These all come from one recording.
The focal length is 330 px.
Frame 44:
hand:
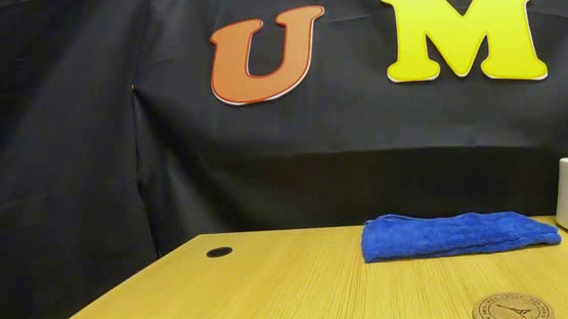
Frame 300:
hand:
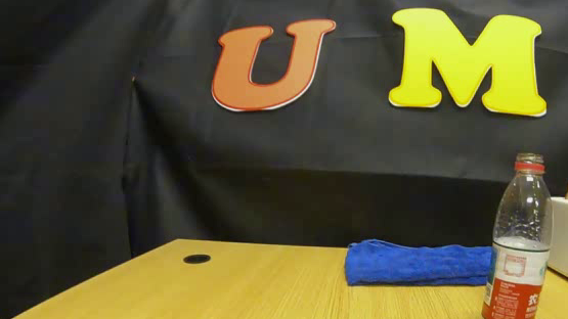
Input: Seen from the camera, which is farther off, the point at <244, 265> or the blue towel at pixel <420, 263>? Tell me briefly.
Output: The point at <244, 265> is the farther one.
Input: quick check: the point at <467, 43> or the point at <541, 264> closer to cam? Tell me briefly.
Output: Going with the point at <541, 264>.
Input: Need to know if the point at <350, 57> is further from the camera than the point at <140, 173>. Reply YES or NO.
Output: NO
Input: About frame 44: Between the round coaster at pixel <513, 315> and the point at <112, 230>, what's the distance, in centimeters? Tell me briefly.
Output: Estimated: 89.7 cm.
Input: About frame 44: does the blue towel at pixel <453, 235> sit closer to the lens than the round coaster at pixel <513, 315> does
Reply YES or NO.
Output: NO
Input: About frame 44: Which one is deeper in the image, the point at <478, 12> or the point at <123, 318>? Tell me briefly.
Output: That would be the point at <478, 12>.
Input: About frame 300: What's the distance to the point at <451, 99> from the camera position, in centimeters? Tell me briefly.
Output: Roughly 62.0 cm.
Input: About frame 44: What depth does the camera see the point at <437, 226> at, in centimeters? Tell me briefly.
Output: Looks like 51.2 cm.
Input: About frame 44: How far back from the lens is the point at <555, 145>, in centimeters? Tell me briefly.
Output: Roughly 49.9 cm from the viewpoint.
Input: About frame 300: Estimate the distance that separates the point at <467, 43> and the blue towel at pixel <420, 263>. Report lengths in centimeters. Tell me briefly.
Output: roughly 55.8 cm
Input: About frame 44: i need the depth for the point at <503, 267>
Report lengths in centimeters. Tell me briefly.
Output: It's about 34.7 cm away.
